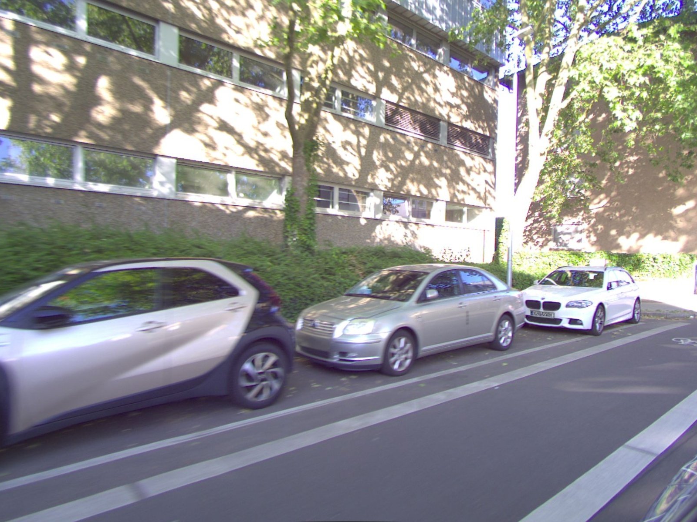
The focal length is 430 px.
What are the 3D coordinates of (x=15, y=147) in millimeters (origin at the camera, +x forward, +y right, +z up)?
(11932, -9210, 3030)

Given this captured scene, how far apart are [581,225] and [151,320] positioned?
26.4 m

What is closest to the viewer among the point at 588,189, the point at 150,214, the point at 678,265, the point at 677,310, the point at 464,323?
the point at 464,323

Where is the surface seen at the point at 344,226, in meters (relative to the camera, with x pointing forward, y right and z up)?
(17.06, -0.16, 1.30)

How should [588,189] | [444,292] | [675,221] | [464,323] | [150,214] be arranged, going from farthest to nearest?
[588,189] → [675,221] → [150,214] → [444,292] → [464,323]

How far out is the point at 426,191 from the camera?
66.0 ft

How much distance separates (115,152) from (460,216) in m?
18.7

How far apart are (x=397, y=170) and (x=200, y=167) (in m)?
8.60

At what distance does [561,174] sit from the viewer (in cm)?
2120

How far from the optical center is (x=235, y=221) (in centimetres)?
1410

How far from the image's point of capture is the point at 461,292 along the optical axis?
6.80 meters

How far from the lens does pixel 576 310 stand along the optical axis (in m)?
9.06

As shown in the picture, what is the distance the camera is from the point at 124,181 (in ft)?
50.7

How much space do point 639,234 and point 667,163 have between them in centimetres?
361

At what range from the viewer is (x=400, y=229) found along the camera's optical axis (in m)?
19.1

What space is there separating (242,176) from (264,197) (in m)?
1.33

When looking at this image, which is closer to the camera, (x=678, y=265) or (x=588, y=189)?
(x=678, y=265)

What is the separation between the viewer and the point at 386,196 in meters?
19.0

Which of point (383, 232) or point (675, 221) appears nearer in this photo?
point (383, 232)

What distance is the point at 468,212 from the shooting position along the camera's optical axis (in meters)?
24.8

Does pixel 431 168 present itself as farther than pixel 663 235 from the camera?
No

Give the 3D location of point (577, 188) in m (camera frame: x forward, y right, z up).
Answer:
(22.98, 12.19, 3.72)

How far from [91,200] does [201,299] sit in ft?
30.0
